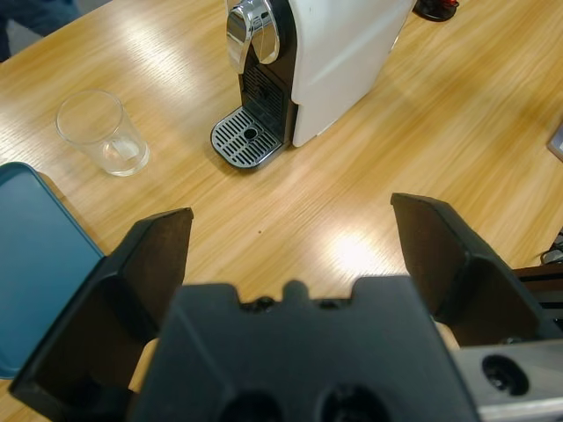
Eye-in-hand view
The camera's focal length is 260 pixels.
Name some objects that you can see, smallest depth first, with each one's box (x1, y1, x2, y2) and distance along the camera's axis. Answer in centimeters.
1. white coffee machine: [211, 0, 414, 169]; 23.8 cm
2. blue tray: [0, 163, 104, 378]; 31.9 cm
3. clear drinking glass: [55, 90, 150, 177]; 32.8 cm

